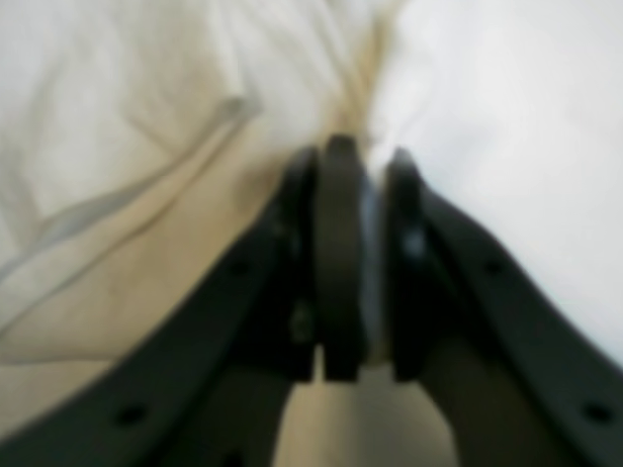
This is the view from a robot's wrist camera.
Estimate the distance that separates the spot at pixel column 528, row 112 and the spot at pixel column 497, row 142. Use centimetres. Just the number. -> 0.8
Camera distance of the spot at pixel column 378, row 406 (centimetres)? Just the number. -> 12.1
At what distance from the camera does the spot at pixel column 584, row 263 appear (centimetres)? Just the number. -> 10.0
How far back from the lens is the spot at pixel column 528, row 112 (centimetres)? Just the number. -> 10.3
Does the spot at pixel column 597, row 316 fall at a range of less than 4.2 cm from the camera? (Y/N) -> N
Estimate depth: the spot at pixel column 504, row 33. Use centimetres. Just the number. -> 10.4
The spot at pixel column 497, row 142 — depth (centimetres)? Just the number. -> 10.6
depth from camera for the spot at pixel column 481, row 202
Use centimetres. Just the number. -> 10.8
